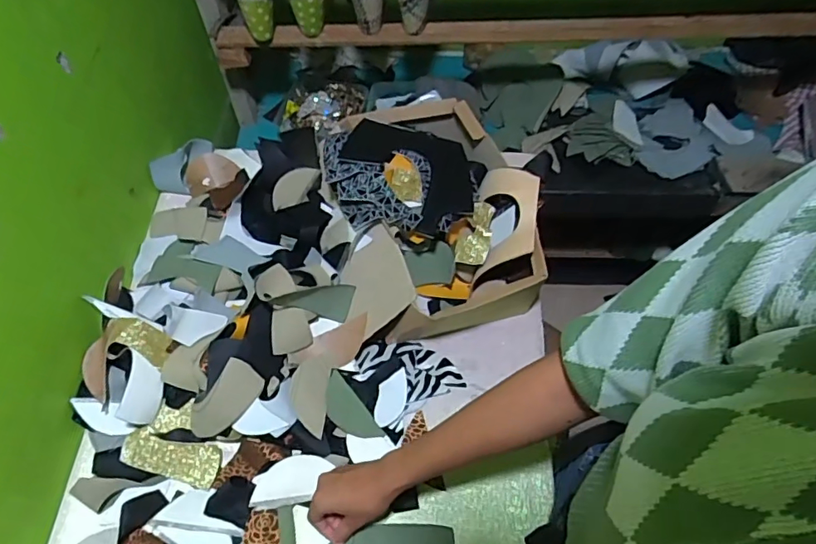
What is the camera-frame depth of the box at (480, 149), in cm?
73.9
